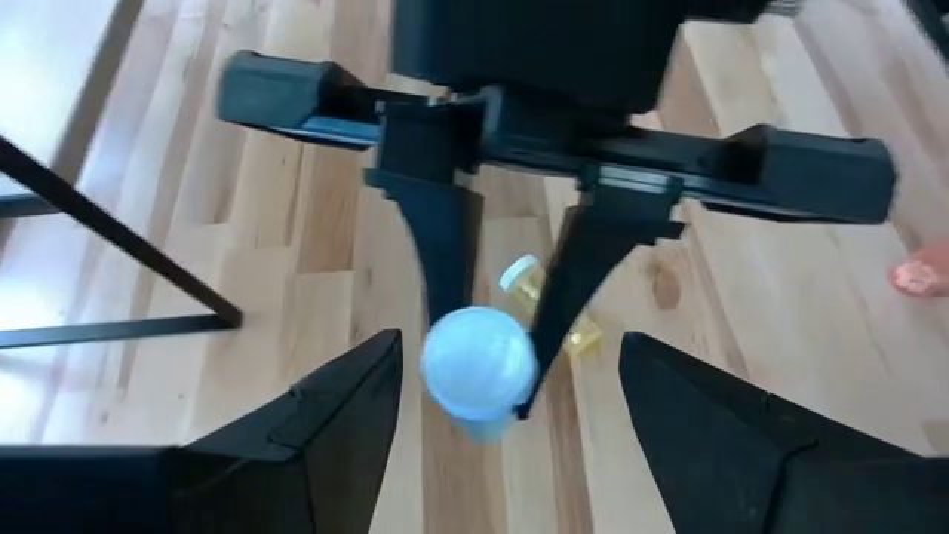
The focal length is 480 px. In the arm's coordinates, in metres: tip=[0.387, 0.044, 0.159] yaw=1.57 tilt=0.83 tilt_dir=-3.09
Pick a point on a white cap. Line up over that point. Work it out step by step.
White cap: at (479, 362)
Where the gripper would land: (522, 354)
Offset right in the picture: about -0.009 m
Offset up in the picture: about -0.003 m
Picture right, in the arm's axes = (cos(yaw), sin(yaw)) = (cos(1.57), sin(1.57)) = (0.001, 1.000)
Picture up, in the arm's axes = (-sin(yaw), cos(yaw)) = (-1.000, 0.001)
Move = offset right * picture right + offset up * picture up = -0.009 * (0.001, 1.000) + (-0.003) * (-1.000, 0.001) = (0.003, -0.009) m
Goal = tip + move = (0.387, 0.044) + (0.003, -0.009) = (0.390, 0.035) m
Length of the move = sqrt(0.003^2 + (-0.009)^2) = 0.009 m
Already lined up (within 0.02 m)? 0.009 < 0.02, so yes
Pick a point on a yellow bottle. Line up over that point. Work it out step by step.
Yellow bottle: at (522, 279)
Where the gripper would land: (522, 354)
Offset right in the picture: about 0.006 m
Offset up in the picture: about 0.093 m
Picture right, in the arm's axes = (cos(yaw), sin(yaw)) = (cos(1.57), sin(1.57)) = (0.001, 1.000)
Picture up, in the arm's axes = (-sin(yaw), cos(yaw)) = (-1.000, 0.001)
Move = offset right * picture right + offset up * picture up = 0.006 * (0.001, 1.000) + 0.093 * (-1.000, 0.001) = (-0.093, 0.006) m
Goal = tip + move = (0.387, 0.044) + (-0.093, 0.006) = (0.294, 0.050) m
Length of the move = sqrt((-0.093)^2 + 0.006^2) = 0.093 m
Already lined up (within 0.02 m)? 0.093 >= 0.02, so no
